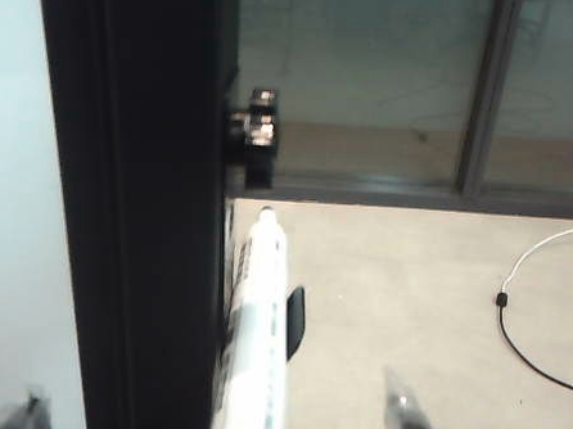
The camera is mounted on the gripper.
Between the small black holder at (293, 321) and the white pen at (258, 376), which object is the farther one from the gripper's fingertips?
small black holder
To drag the black bracket at (258, 138) across to the white pen at (258, 376), does it go up or down in the image?
down
